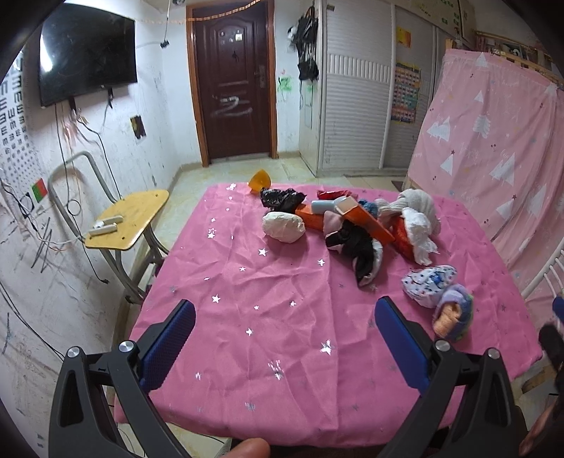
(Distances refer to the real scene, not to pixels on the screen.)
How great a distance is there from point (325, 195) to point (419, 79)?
8.004ft

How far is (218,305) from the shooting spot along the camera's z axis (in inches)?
8.57

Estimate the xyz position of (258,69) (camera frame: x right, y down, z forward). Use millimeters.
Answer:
(-267, -1821, 1778)

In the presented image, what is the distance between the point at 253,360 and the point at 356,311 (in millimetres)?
115

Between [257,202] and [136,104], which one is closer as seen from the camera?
[257,202]

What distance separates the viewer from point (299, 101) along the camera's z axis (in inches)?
79.43

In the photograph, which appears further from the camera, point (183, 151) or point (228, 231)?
point (183, 151)

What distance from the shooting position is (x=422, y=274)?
0.675 feet

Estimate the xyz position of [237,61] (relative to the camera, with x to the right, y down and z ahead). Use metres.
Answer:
(-0.485, -1.894, 1.675)

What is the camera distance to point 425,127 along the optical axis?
1.27 m

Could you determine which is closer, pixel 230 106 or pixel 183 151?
pixel 230 106

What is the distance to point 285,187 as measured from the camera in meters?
0.40

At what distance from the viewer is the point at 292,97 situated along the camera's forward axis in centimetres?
201.4

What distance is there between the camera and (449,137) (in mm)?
1087

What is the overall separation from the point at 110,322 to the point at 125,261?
0.41 m

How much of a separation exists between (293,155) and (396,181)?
1252mm

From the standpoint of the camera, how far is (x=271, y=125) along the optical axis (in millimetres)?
2200
